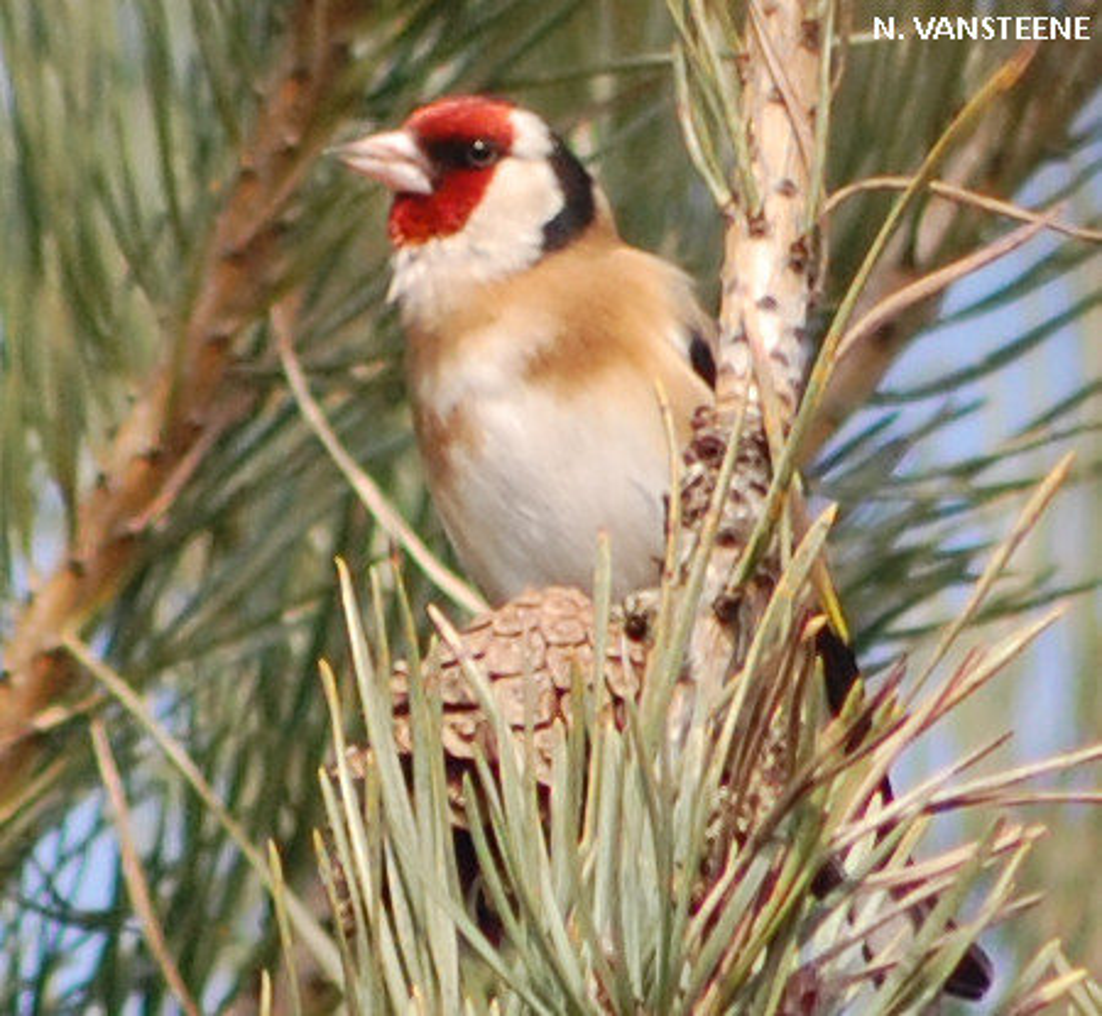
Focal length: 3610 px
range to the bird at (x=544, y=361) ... 40 cm
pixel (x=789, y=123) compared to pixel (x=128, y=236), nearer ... pixel (x=789, y=123)
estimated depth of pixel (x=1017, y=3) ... 31 cm
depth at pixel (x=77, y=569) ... 30 cm
